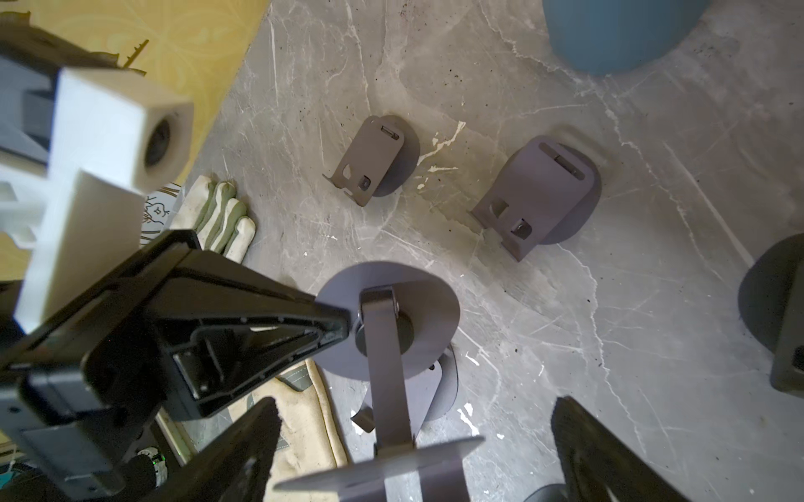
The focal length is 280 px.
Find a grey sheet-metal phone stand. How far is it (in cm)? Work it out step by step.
Pixel: (537, 204)
Edges: (506, 163), (575, 232)
Size in the image = √((575 - 506)² + (232 - 163)²) = 98 px
Physical size ≈ 7.8 cm
Distance from the camera = focal length × physical size / size in the image = 280 × 7.8 / 98 = 22.3 cm
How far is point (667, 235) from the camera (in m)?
0.21
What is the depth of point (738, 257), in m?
0.19
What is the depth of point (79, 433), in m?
0.09
